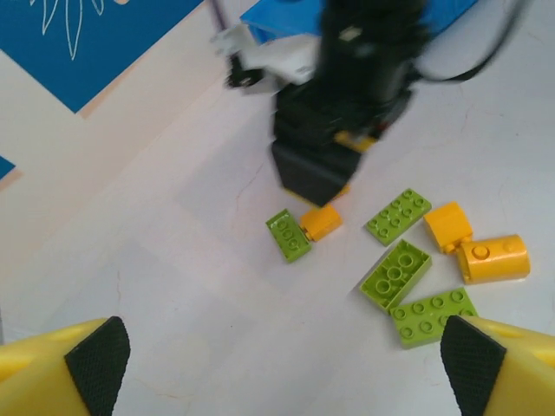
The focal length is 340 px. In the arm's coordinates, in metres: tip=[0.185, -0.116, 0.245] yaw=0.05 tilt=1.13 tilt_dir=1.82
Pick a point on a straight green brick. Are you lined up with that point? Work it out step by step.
Straight green brick: at (421, 321)
Spot straight below the gripper: (403, 415)
Gap right in the picture: about 0.030 m
Gap up in the picture: about 0.065 m
Picture right, in the arm's axes = (cos(yaw), sin(yaw)) = (cos(0.05), sin(0.05)) = (0.999, 0.050)
Picture up, in the arm's axes = (-sin(yaw), cos(yaw)) = (-0.050, 0.999)
Move = gap right * picture right + gap up * picture up = 0.030 * (0.999, 0.050) + 0.065 * (-0.050, 0.999) = (0.027, 0.066) m
Target = tip + move = (0.185, -0.116) + (0.027, 0.066) = (0.212, -0.050) m
Length of the move = sqrt(0.027^2 + 0.066^2) = 0.071 m
Lined up (within 0.02 m)? 0.071 >= 0.02, so no
